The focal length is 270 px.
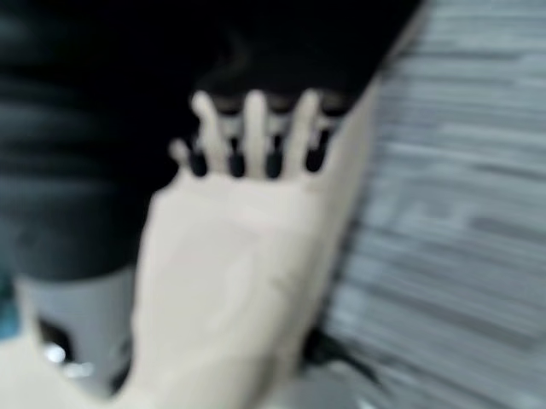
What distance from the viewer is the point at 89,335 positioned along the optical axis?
0.222 ft

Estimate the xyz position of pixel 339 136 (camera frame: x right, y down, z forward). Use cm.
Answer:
(5.5, -5.6, 18.8)

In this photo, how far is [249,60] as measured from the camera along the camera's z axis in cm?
6.4

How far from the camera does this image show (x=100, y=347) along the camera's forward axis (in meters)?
0.070

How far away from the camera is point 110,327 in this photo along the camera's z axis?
70 millimetres

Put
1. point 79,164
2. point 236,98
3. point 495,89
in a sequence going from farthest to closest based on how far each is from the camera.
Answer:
point 495,89, point 236,98, point 79,164

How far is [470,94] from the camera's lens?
0.182m

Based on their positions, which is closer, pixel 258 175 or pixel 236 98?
pixel 236 98

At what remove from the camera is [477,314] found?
0.168m

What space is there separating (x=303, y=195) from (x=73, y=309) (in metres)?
0.156

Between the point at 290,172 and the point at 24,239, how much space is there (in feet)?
0.518

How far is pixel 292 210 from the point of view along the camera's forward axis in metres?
0.197

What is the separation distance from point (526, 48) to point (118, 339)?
26.8 cm

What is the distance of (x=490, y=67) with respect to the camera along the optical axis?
0.584 feet

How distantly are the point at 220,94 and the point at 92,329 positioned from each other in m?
0.072

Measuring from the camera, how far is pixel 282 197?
0.201 m

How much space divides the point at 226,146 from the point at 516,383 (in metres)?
0.213

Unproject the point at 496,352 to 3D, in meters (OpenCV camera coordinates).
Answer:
(0.142, 0.081, 0.161)

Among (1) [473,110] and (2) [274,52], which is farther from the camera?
(1) [473,110]

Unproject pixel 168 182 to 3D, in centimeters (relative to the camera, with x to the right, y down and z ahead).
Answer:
(-2.3, -0.9, 6.7)

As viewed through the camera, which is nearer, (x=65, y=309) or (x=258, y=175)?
(x=65, y=309)

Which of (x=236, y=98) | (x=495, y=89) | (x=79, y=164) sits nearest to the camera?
(x=79, y=164)

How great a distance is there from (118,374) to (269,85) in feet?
0.299
